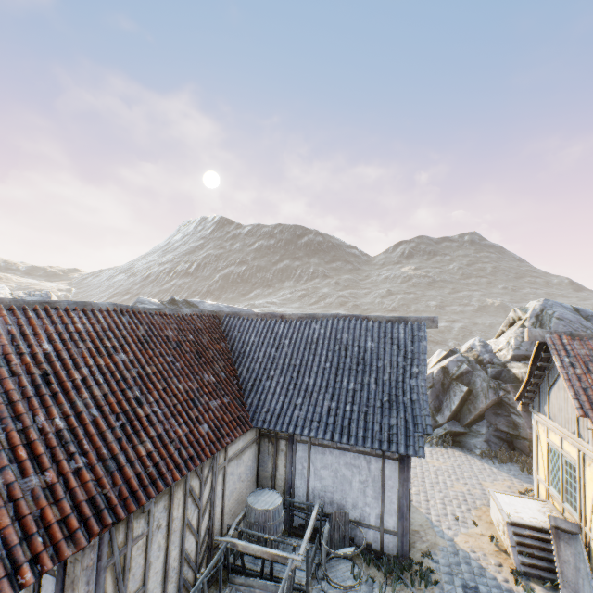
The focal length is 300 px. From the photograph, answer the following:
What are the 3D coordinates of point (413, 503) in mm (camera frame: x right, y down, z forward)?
(3857, 6815, 9758)

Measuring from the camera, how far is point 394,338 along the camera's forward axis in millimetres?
8883

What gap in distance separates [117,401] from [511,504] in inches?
431

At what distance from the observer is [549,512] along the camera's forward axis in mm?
8359

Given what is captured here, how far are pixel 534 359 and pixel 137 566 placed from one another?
1123 centimetres

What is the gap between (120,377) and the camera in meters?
5.99

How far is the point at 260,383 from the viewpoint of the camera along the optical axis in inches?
350

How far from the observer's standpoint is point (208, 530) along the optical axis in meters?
6.41

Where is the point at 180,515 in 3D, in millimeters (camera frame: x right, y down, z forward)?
(-2178, 4105, 5555)

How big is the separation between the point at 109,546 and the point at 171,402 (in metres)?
2.58

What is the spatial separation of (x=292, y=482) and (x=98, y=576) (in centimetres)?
523

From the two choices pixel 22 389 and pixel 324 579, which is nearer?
pixel 22 389

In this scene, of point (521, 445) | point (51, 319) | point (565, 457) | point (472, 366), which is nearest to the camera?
point (51, 319)

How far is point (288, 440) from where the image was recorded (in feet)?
27.8

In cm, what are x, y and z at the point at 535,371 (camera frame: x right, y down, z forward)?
(767, 240, 953)

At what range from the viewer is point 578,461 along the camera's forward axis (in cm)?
759

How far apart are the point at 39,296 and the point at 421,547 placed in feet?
87.1

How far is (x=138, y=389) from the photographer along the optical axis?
6.09m

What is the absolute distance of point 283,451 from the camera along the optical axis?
8.53 m

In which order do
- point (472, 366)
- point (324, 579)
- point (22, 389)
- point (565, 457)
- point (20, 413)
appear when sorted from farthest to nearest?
point (472, 366), point (565, 457), point (324, 579), point (22, 389), point (20, 413)

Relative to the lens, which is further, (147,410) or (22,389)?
(147,410)

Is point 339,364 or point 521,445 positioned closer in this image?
point 339,364

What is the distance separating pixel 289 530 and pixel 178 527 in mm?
3660
